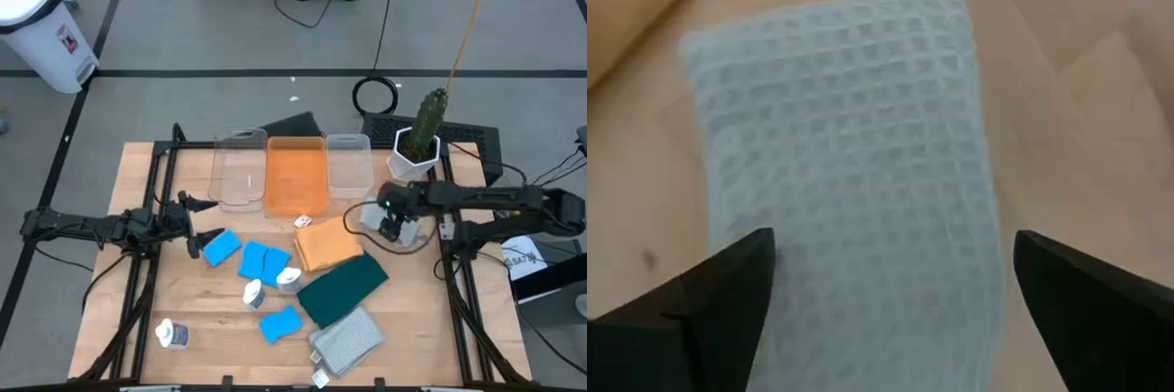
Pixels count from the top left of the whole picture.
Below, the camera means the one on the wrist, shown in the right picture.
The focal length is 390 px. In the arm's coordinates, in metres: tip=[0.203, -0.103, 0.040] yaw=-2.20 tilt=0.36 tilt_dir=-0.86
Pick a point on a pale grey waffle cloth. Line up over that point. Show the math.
Pale grey waffle cloth: pixel (847, 190)
Where the gripper would land: (883, 230)
Offset right in the picture ≈ -0.013 m
Offset up in the picture ≈ 0.014 m
Picture right, in the arm's axes = (cos(yaw), sin(yaw)) = (cos(-2.20), sin(-2.20)) = (-0.589, -0.808)
Picture up, in the arm's axes = (-sin(yaw), cos(yaw)) = (0.808, -0.589)
Move = offset right * picture right + offset up * picture up = -0.013 * (-0.589, -0.808) + 0.014 * (0.808, -0.589) = (0.019, 0.002) m
Goal = tip + move = (0.203, -0.103) + (0.019, 0.002) = (0.222, -0.101) m
Distance to move = sqrt(0.019^2 + 0.002^2) = 0.019 m
Lined up before moving (within 0.02 m)? 0.019 < 0.02, so yes
